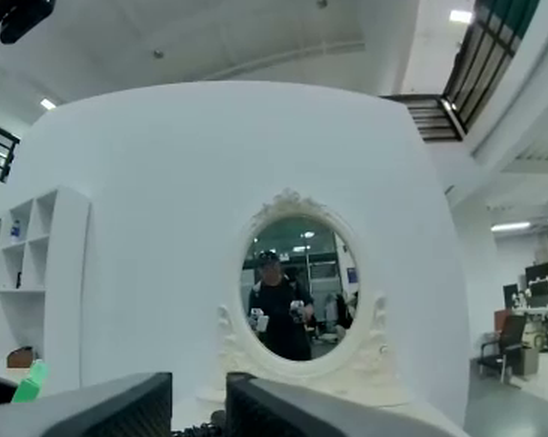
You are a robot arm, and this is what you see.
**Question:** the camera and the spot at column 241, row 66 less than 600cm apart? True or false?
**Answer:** True.

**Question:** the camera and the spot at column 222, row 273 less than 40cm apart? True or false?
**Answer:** False.

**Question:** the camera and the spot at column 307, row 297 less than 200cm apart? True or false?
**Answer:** True.

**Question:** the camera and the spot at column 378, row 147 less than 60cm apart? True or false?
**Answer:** False.

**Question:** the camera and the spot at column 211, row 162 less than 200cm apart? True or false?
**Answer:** True.

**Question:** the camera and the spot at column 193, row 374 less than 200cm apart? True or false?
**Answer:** True.

